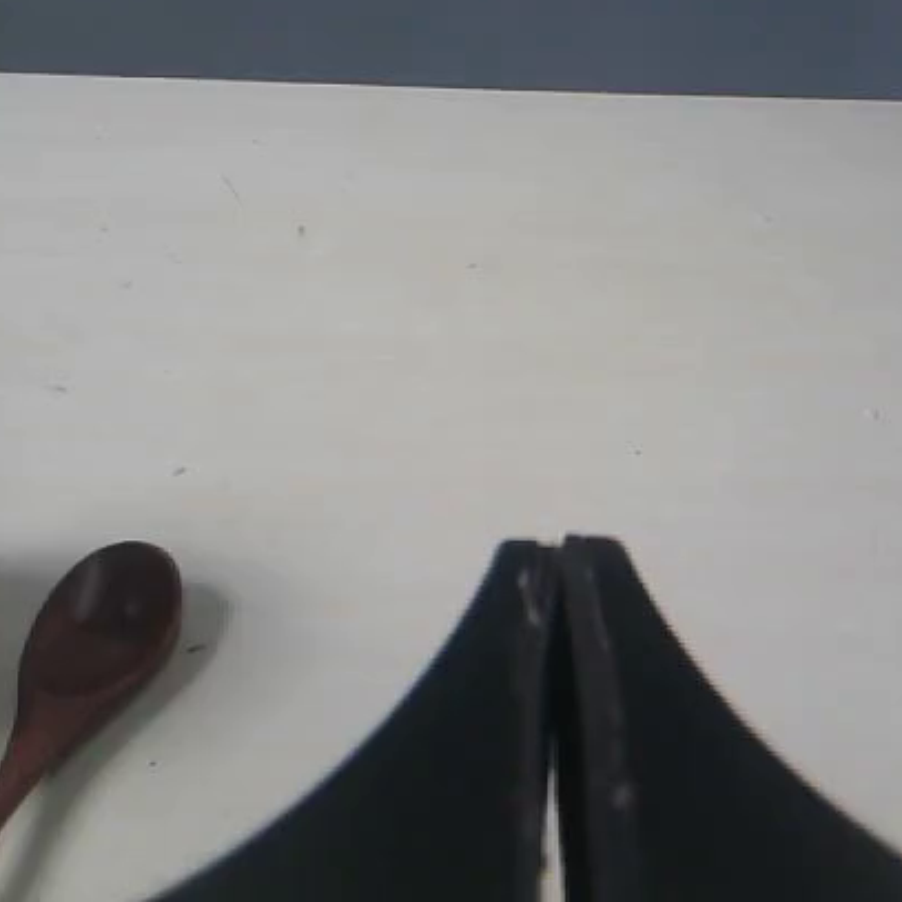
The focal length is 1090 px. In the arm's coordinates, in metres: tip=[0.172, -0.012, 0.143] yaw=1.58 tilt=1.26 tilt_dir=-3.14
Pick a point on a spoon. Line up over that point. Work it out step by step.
Spoon: at (100, 637)
Going straight down, the gripper lands: below the picture
Offset right in the picture ≈ -0.122 m
Offset up in the picture ≈ 0.112 m
Picture right, in the arm's axes = (cos(yaw), sin(yaw)) = (cos(1.58), sin(1.58)) = (-0.009, 1.000)
Picture up, in the arm's axes = (-sin(yaw), cos(yaw)) = (-1.000, -0.009)
Move = offset right × picture right + offset up × picture up = -0.122 × (-0.009, 1.000) + 0.112 × (-1.000, -0.009) = (-0.111, -0.123) m
New position = tip + move = (0.172, -0.012) + (-0.111, -0.123) = (0.061, -0.135) m
Length of the move = √((-0.111)² + (-0.123)²) = 0.166 m
Already lined up (within 0.02 m)? 0.166 ≥ 0.02, so no
